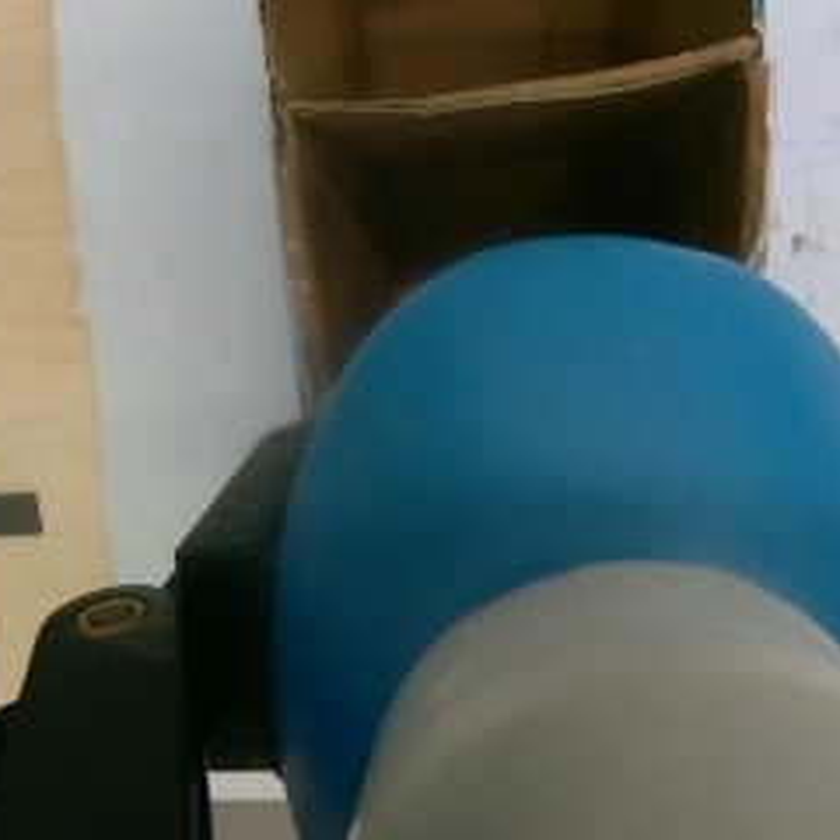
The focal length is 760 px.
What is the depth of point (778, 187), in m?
0.311
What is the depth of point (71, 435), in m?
0.357
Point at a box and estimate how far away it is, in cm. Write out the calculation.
Location: (411, 103)
Opposite edges: (283, 203), (764, 162)
Apparent span = sqrt((764 - 283)**2 + (203 - 162)**2) = 483 px
Actual span ~ 10.0 cm
Distance = focal length * actual span / apparent span = 760 * 10.0 / 483 = 15.7 cm
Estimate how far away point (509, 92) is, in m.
0.153
